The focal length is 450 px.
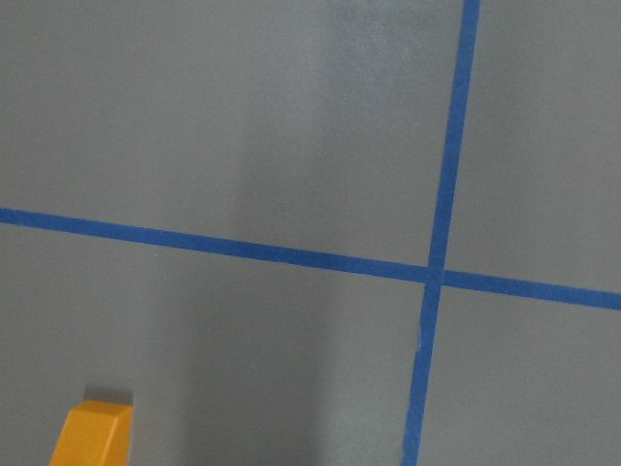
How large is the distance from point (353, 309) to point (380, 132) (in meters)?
0.111

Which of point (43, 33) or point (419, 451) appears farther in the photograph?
point (43, 33)

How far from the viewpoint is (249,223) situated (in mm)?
284

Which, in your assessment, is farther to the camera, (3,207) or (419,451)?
(3,207)

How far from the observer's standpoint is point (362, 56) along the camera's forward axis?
0.925ft

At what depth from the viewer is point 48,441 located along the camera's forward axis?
290mm

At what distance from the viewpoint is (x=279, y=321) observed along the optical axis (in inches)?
11.07

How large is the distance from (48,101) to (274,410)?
24.9cm

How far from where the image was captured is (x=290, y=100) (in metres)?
0.284

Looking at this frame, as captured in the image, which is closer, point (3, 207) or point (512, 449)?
point (512, 449)

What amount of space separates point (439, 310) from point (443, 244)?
0.040m

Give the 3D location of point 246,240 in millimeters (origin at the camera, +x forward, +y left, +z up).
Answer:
(284, 41, -6)

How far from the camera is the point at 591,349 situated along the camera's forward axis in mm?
267

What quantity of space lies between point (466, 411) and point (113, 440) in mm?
212

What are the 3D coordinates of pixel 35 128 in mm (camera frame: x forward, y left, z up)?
(296, 183, 68)

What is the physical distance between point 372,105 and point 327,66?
0.124ft

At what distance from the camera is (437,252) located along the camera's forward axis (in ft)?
0.903

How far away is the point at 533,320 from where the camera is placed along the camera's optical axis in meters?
0.270

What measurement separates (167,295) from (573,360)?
0.253 metres

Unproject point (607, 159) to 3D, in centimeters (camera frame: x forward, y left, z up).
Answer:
(26.9, -17.8, 4.3)

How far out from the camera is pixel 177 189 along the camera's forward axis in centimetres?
28.8
